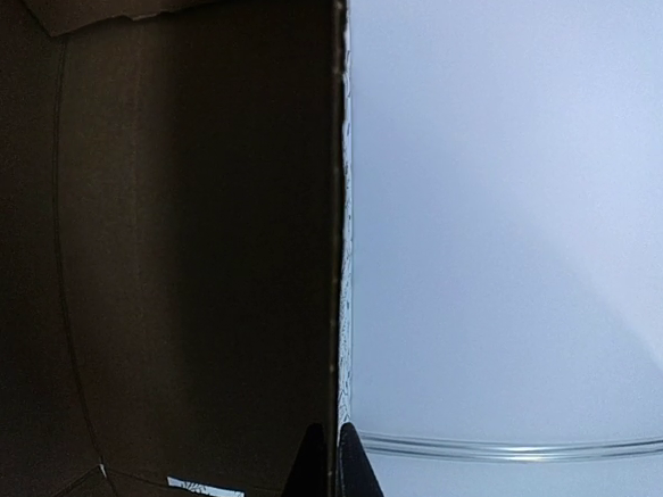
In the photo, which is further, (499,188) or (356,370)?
(356,370)

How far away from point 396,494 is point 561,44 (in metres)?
0.603

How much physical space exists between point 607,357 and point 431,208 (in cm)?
44.6

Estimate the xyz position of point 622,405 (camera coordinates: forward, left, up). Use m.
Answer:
(0.594, -0.595, -0.324)

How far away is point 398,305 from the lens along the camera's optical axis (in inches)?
25.15

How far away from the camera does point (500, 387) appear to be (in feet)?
2.117

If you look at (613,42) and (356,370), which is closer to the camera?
(613,42)

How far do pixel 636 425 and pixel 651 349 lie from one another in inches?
8.21

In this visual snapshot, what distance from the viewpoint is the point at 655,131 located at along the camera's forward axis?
43.7cm

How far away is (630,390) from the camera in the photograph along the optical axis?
0.580 m

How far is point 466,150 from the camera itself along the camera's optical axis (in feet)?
1.744

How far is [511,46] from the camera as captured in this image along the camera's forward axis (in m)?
0.463

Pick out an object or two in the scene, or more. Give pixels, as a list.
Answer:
- paper box (188,253)

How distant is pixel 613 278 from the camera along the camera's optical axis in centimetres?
52.9

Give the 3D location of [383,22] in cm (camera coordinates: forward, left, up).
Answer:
(49.5, -7.7, 32.9)

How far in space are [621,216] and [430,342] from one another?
0.389m

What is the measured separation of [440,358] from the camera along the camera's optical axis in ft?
2.146

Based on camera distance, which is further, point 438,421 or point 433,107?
point 438,421
